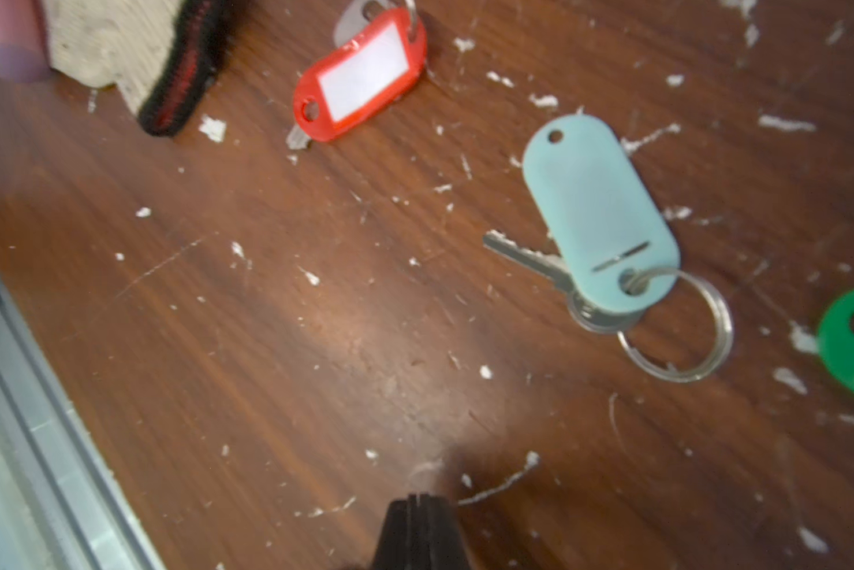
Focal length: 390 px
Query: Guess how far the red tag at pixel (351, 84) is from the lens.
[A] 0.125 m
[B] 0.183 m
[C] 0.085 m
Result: A
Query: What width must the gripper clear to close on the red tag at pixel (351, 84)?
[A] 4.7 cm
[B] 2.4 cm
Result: B
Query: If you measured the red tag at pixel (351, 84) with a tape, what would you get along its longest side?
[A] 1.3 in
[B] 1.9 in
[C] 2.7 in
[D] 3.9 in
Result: B
